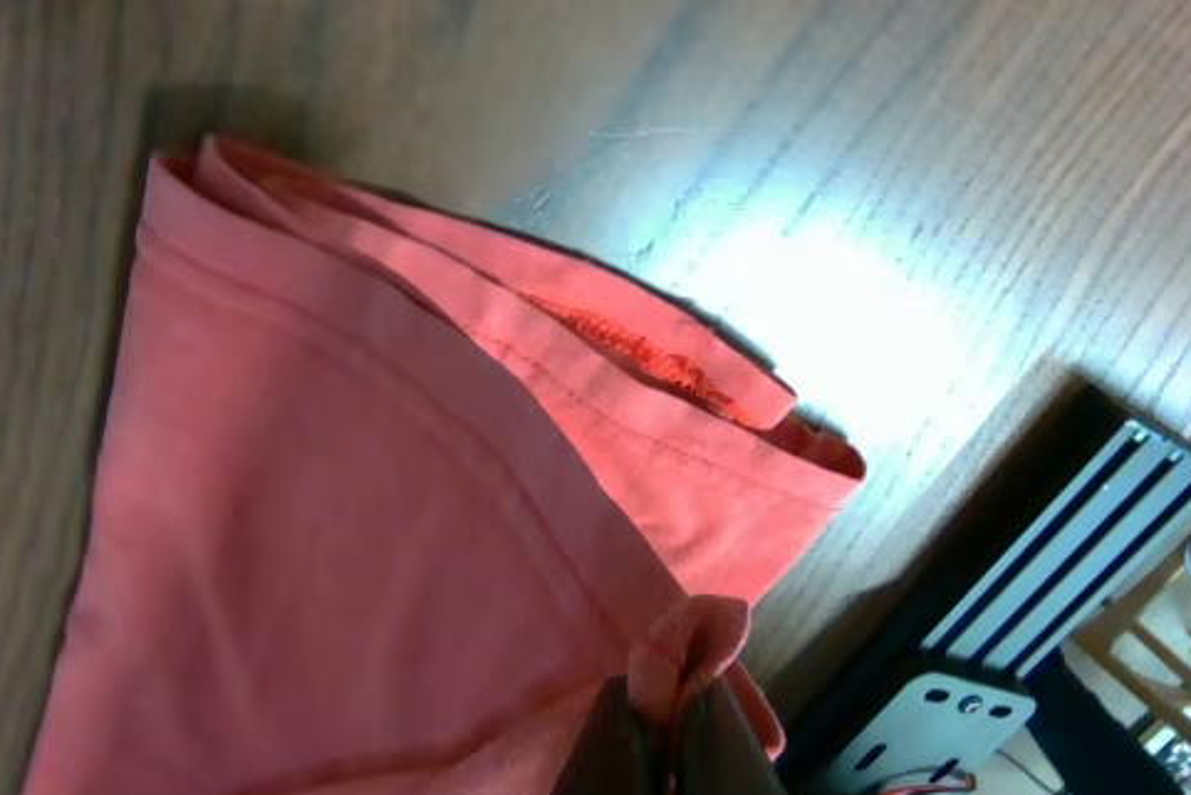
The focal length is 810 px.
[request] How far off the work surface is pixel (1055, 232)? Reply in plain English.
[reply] Measured up from the work surface, pixel (1055, 232) is at 0 mm.
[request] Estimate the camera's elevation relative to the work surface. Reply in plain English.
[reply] The lens's height over the work surface is 180 mm.
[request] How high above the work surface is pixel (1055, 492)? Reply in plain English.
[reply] Relative to the work surface, the height of pixel (1055, 492) is 17 mm.
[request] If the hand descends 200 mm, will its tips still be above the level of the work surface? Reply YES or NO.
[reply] NO
